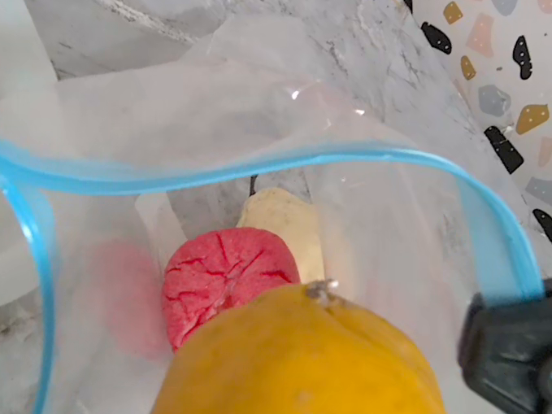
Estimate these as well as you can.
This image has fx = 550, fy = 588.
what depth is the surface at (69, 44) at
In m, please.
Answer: 0.333 m.
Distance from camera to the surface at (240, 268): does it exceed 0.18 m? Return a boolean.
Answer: true
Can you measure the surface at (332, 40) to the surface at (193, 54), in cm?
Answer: Estimated: 16.4 cm.
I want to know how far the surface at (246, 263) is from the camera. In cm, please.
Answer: 23.7 cm from the camera.
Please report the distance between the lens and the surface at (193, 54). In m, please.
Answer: Somewhere near 0.373 m.
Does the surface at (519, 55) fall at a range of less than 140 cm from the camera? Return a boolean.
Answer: true
